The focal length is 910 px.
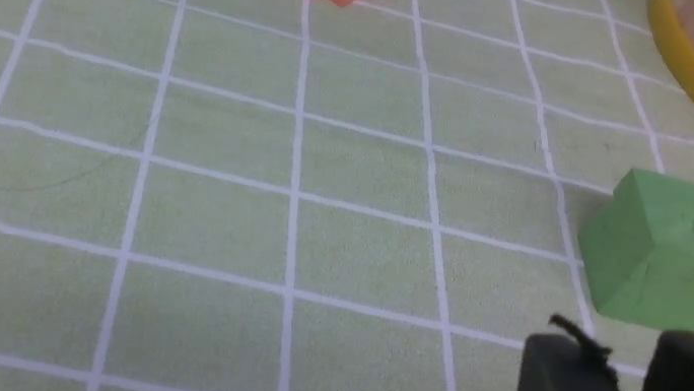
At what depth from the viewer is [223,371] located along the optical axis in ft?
0.782

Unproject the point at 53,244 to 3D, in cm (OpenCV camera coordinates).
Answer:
(-8.0, 1.3, 24.5)

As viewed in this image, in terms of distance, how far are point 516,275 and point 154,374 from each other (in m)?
0.126

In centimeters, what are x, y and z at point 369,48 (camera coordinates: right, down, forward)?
(0.9, -5.8, 36.0)

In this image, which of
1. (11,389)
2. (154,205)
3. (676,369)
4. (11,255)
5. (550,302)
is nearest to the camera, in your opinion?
(676,369)

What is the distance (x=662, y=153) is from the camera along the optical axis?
0.377 metres

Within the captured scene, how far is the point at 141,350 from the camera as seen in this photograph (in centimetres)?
23.4

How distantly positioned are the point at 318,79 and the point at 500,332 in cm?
11.3

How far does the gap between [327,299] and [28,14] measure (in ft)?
0.469

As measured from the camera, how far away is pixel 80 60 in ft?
0.976

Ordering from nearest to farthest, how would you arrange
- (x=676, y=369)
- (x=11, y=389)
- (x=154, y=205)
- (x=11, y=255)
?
(x=676, y=369), (x=11, y=389), (x=11, y=255), (x=154, y=205)

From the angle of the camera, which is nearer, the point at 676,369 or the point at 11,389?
the point at 676,369

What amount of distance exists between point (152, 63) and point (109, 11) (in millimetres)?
29

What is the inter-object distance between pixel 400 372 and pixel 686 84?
0.228m

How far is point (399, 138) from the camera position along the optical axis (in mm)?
328

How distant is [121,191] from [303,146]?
0.223ft

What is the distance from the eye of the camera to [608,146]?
1.206 feet

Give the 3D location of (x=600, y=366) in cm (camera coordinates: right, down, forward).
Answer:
(2.9, 1.9, 10.8)

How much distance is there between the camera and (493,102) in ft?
1.192

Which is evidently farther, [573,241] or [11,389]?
[573,241]

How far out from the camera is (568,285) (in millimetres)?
307

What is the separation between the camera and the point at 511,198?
326 millimetres

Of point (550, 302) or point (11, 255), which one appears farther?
point (550, 302)
